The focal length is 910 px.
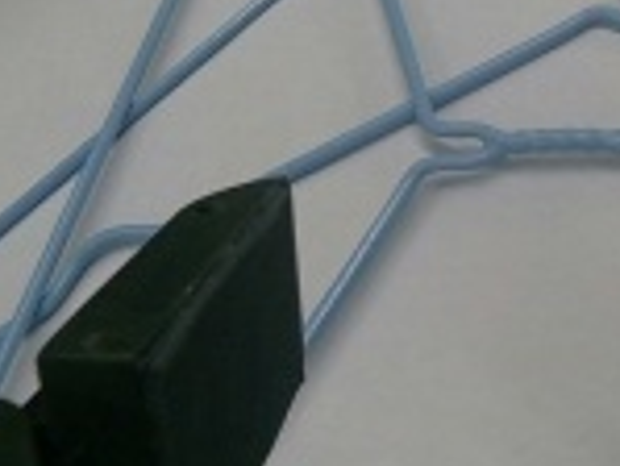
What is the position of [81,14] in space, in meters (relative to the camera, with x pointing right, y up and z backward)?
(-0.074, 0.074, -0.329)

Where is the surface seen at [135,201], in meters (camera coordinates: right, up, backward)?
(-0.045, 0.009, -0.265)

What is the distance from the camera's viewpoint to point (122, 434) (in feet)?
0.24

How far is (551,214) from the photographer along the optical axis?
0.663ft

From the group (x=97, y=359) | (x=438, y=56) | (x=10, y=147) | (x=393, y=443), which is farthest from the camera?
(x=10, y=147)

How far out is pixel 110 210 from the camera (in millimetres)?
268

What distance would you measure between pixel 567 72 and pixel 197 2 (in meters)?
0.13

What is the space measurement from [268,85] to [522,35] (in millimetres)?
75

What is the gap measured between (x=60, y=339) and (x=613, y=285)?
0.451ft

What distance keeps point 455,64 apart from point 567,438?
11.0cm

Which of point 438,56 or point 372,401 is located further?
point 438,56

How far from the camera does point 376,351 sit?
20.4 centimetres

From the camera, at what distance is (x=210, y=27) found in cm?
29.5

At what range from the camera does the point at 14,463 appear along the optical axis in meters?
0.07

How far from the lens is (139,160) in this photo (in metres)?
0.27

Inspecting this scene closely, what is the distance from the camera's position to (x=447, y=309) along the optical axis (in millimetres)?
201

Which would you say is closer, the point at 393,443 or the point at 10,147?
the point at 393,443

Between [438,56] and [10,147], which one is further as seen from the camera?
[10,147]

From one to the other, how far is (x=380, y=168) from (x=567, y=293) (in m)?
0.06

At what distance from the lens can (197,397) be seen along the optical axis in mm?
78

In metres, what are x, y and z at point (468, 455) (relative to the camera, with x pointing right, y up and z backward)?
(0.032, -0.045, -0.181)

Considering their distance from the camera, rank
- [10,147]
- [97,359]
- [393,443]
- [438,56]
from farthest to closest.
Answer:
[10,147] > [438,56] > [393,443] > [97,359]
